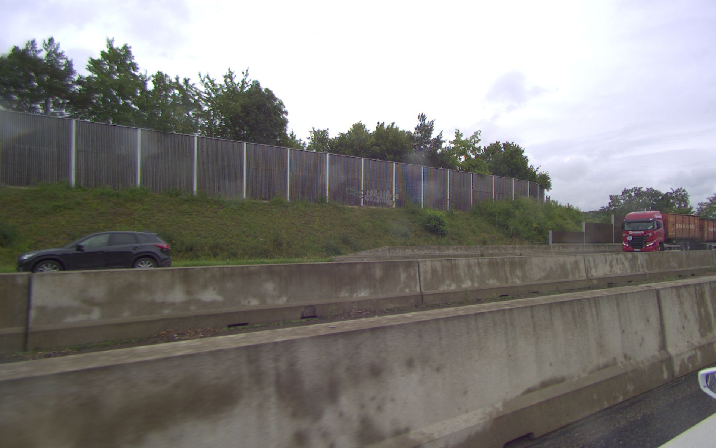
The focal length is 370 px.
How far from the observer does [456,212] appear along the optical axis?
141 feet

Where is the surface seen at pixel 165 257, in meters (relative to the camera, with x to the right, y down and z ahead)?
(-7.22, 1.07, 13.55)

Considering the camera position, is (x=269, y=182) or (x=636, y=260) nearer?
(x=636, y=260)

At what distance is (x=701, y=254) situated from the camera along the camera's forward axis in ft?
49.0

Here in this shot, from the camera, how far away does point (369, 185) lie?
3884cm

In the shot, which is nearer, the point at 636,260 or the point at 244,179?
the point at 636,260

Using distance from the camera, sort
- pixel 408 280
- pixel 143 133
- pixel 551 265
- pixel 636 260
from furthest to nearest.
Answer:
pixel 143 133 → pixel 636 260 → pixel 551 265 → pixel 408 280

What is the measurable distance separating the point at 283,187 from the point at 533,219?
29.6 m

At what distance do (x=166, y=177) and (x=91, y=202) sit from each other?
5811 mm

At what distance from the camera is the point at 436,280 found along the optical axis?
7.66 metres

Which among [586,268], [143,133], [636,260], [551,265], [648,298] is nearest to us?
[648,298]

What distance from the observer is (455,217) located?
41.5 metres

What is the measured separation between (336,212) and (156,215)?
1473 centimetres

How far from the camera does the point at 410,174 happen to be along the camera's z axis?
41616 millimetres

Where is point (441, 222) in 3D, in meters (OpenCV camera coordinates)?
(8.06, -0.40, 36.71)

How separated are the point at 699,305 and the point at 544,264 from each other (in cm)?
524

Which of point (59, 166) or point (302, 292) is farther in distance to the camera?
point (59, 166)

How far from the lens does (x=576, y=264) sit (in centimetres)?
1036

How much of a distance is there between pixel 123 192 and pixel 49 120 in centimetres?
672

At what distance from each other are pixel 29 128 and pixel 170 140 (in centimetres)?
859

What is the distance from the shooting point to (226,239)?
1010 inches

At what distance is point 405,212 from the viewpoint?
3816 centimetres

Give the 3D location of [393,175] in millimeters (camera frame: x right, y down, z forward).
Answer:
(3614, -5431, 40492)
